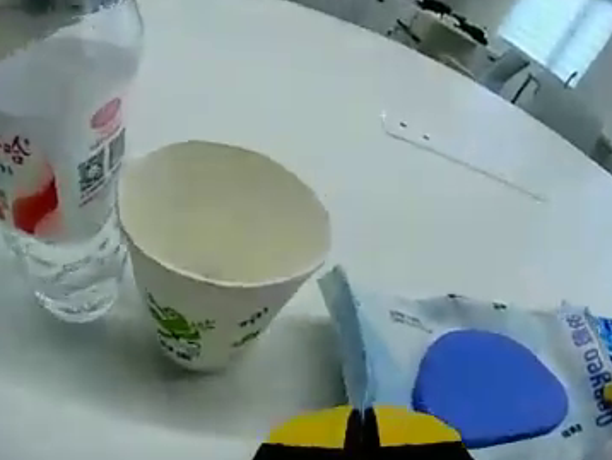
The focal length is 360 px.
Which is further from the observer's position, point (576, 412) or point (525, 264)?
point (525, 264)

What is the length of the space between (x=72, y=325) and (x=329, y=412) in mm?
126

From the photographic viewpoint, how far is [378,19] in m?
2.703

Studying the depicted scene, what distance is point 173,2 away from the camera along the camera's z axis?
51.5cm

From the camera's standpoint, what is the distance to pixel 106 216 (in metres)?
0.116

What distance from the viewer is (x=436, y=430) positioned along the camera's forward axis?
84 mm

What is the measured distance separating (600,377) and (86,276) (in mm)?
292

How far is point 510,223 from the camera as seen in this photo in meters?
0.357

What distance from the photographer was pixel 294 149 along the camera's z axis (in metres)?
0.301

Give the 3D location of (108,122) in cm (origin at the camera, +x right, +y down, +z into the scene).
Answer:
(-5.9, -3.2, 9.2)

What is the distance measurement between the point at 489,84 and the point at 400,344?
262.7 cm

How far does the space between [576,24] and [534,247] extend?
3.668 m

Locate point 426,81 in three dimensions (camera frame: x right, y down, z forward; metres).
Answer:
(0.232, -0.303, 0.655)

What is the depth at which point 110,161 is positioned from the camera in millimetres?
103

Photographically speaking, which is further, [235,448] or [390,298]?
[390,298]

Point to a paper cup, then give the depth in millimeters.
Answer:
(221,252), 161 millimeters

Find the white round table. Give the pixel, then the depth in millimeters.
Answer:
(370,98), 454 millimeters

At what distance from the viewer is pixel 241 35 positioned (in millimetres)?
471

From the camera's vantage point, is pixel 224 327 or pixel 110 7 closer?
pixel 110 7

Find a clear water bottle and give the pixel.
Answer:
(58,123)
